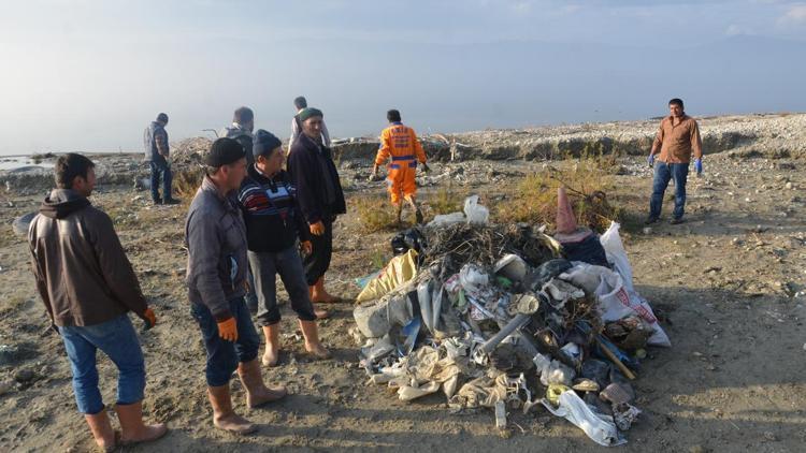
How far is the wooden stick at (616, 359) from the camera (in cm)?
367.4
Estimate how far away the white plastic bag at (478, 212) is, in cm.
478.5
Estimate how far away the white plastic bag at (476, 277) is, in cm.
401.6
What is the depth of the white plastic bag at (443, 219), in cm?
485.9
